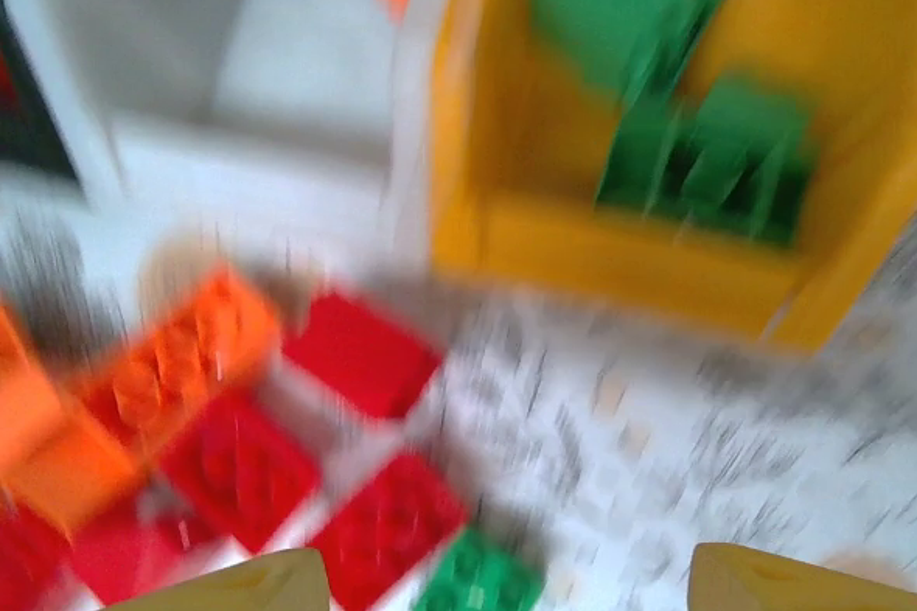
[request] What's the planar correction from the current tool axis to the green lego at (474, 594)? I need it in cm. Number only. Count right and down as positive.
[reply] [-0.9, 7.7]
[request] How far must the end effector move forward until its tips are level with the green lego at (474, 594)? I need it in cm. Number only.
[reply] 6.7
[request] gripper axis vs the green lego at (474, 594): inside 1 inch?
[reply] no
